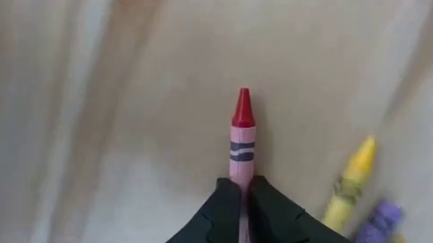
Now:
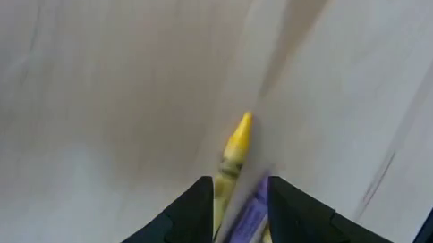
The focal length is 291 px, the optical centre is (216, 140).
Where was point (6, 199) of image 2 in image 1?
[148, 217]
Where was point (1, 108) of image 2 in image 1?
[159, 137]
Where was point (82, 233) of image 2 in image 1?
out of view
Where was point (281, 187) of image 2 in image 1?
on the gripper
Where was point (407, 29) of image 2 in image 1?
out of view
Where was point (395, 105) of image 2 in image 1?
out of view
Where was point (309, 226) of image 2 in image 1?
on the gripper
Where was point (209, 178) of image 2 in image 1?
on the gripper
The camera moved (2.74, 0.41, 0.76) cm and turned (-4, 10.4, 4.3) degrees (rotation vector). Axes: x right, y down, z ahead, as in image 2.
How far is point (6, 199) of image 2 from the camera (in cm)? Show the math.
Same point in image 1: (148, 217)
Lens distortion: small
With the camera's turn undone = (148, 217) rotated by (4, -10.4, -4.3) degrees = (97, 207)
Disparity in x = 97 − 6 = 91 px
Pixels from centre = 97 − 216 = -119 px
Depth = (focal length × move right − pixels from centre × move ahead) / disparity = (291 × 2.74 − (-119) × 0.76) / 91 = (797.34 − (-90.44)) / 91 = 887.78 / 91 = 9.8 cm
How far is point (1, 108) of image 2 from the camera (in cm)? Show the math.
Same point in image 1: (159, 137)
Lens distortion: small
With the camera's turn undone = (159, 137) rotated by (4, -10.4, -4.3) degrees = (100, 122)
Disparity in x = 100 − 1 = 99 px
Pixels from centre = 100 − 216 = -116 px
Depth = (focal length × move right − pixels from centre × move ahead) / disparity = (291 × 2.74 − (-116) × 0.76) / 99 = (797.34 − (-88.16)) / 99 = 885.5 / 99 = 8.9 cm
